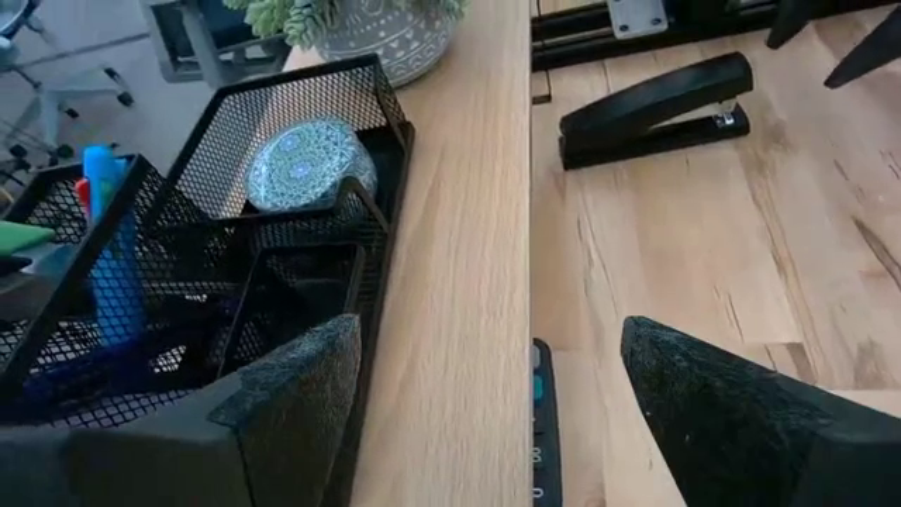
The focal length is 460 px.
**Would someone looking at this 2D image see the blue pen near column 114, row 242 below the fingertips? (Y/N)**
N

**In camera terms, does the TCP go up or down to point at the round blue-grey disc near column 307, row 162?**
up

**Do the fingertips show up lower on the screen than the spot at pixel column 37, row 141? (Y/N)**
Y

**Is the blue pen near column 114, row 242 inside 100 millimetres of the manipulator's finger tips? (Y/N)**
N

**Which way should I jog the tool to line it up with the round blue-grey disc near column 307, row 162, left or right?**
left

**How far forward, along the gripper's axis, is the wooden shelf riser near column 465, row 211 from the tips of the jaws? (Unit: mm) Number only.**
131

